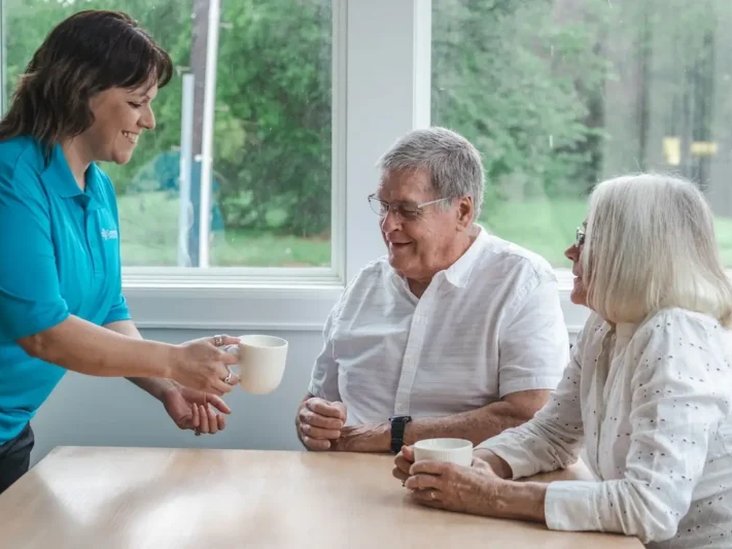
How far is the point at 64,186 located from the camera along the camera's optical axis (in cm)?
194

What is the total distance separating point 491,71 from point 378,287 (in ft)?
3.13

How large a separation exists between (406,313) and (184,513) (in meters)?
0.90

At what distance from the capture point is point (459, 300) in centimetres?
230

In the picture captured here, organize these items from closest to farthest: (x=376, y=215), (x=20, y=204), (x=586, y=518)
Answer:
(x=586, y=518) → (x=20, y=204) → (x=376, y=215)

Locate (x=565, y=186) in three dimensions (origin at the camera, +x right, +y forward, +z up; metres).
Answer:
(0.63, 3.06, 0.28)

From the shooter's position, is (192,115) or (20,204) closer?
(20,204)

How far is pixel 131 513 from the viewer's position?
160 centimetres

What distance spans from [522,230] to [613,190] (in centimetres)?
137

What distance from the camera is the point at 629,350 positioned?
1.65 metres

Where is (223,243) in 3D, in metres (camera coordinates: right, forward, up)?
(-0.46, 3.13, 0.10)

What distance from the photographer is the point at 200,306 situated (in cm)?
294

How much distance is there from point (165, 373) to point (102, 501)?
0.27 meters

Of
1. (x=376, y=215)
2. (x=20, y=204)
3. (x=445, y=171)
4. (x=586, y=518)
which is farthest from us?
(x=376, y=215)

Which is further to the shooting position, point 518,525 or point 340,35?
point 340,35

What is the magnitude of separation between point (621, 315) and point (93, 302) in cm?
112

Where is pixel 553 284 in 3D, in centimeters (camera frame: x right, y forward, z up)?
(44, 230, -2)

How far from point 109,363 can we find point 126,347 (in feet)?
0.14

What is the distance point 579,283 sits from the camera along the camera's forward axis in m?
1.84

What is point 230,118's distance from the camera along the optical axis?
3.08m

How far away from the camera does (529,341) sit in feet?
7.23

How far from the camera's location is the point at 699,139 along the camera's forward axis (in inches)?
119
